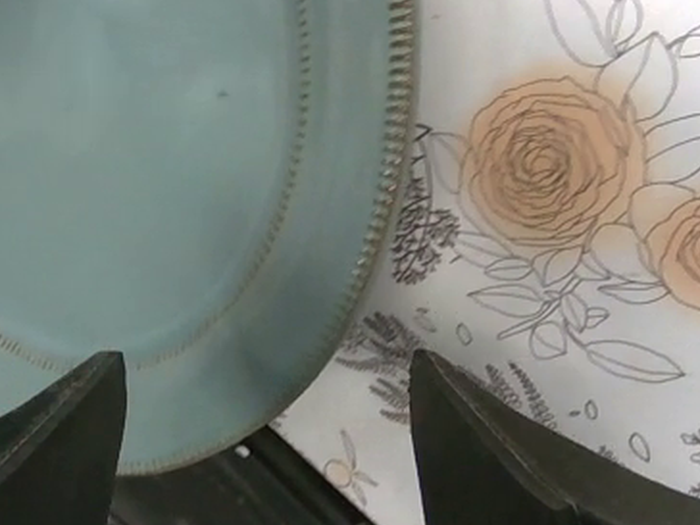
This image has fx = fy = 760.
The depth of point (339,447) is 8.5 inches.
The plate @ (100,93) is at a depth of 7.9 inches.
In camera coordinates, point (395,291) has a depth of 7.9 inches.
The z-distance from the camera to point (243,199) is 7.1 inches.
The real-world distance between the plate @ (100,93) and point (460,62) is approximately 3.7 inches.
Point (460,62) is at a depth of 7.2 inches.
